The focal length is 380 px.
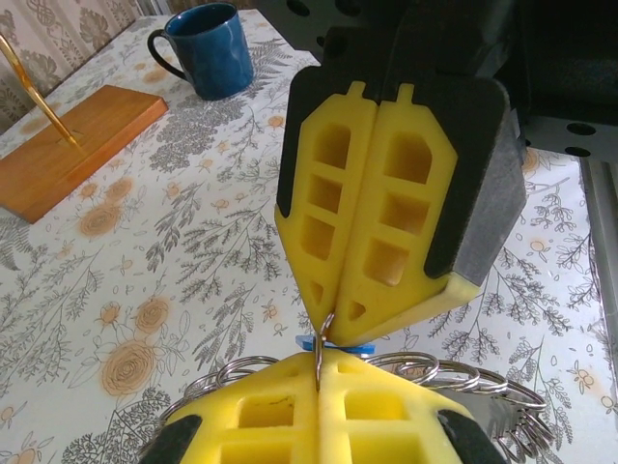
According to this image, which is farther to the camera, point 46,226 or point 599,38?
point 46,226

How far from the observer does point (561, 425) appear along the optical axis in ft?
0.675

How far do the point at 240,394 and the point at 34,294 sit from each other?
1.146ft

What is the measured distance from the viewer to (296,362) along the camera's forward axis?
8.4cm

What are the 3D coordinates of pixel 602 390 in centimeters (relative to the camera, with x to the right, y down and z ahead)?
(16.6, 9.0, 21.3)

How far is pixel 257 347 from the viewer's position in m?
0.264

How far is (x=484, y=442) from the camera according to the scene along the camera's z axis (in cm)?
5.5

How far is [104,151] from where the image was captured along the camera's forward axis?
43.4 cm

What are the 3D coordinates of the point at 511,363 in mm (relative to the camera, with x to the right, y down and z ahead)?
(123, 81, 230)

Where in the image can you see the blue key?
(359, 349)

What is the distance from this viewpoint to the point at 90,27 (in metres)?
0.647

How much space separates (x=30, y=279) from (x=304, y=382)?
0.372 meters

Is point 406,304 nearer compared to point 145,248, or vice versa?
point 406,304

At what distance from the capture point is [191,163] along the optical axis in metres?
0.409

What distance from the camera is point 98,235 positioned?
36.3cm

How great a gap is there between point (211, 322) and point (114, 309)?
0.293ft

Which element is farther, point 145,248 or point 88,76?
point 88,76

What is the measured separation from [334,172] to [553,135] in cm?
6.6
